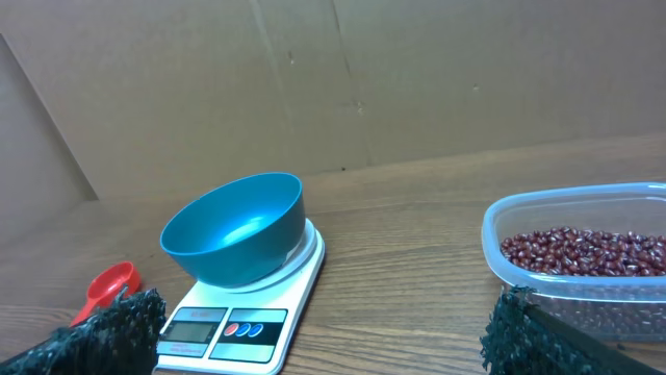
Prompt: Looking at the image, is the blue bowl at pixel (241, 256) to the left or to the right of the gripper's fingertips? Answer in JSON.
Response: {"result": "left"}

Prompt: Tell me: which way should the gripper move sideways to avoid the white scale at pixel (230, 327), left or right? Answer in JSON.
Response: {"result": "right"}

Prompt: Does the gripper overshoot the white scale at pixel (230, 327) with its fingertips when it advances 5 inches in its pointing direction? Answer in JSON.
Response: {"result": false}

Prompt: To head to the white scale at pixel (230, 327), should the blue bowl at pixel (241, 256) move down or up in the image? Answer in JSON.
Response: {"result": "down"}

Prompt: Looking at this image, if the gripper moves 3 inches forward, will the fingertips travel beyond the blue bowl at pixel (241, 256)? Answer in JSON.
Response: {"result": false}

